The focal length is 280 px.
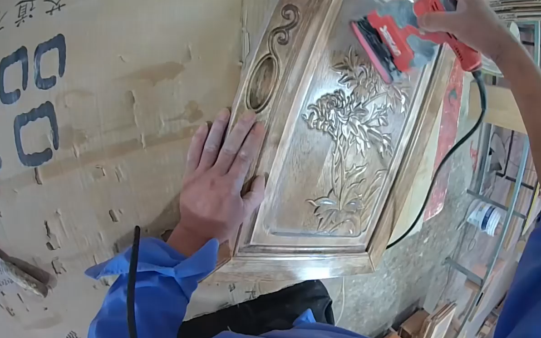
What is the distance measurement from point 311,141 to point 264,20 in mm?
184

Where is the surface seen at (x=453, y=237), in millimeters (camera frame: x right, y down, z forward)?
(1894, 708, 2390)

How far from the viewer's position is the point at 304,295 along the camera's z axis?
0.535 meters

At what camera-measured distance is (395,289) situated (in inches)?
86.29

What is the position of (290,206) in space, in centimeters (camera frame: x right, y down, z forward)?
(3.0, 5.6, 41.7)

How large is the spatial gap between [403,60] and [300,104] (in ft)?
0.495

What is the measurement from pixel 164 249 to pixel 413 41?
0.386m

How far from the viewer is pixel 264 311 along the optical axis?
461 mm

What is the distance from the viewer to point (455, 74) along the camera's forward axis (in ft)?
1.767

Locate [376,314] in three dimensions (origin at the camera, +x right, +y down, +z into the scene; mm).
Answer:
(938, 1351, 2197)

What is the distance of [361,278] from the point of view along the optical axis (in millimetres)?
1834

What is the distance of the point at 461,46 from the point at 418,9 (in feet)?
0.232

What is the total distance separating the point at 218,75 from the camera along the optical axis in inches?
12.98

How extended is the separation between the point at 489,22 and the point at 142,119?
1.347 feet

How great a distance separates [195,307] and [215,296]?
4.1cm

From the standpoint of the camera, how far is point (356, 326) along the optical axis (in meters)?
2.135

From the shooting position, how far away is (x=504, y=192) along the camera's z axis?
9.647ft

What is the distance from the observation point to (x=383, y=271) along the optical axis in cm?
195.3
